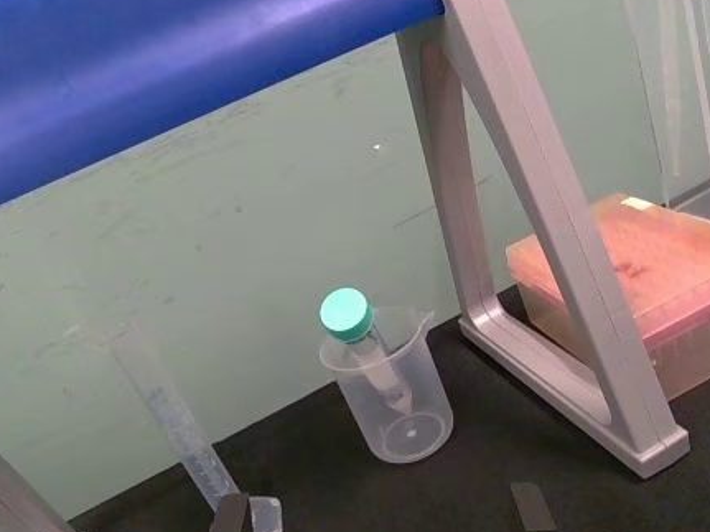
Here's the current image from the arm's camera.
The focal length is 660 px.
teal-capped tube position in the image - <356, 335>
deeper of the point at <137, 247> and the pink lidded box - the point at <137, 247>
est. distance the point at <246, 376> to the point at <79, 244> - 22.2 cm
